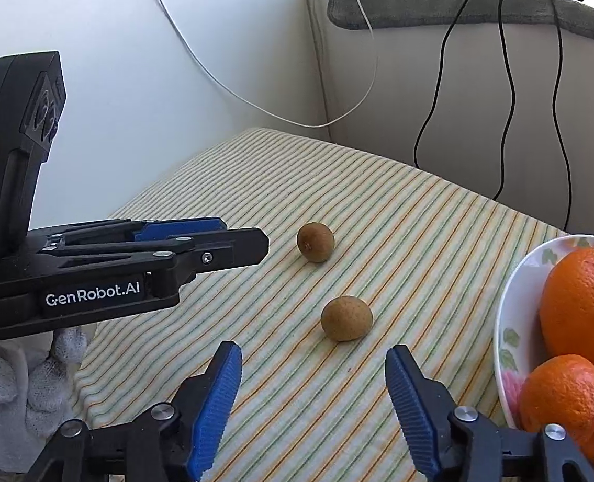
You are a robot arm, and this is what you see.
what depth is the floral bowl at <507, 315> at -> It's 13.1 cm away.
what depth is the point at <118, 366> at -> It's 18.3 cm away.
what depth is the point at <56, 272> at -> It's 8.2 cm away.
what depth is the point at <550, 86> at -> It's 23.9 cm away.
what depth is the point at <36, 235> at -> It's 12.9 cm away.
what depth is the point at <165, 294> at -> It's 10.5 cm away.
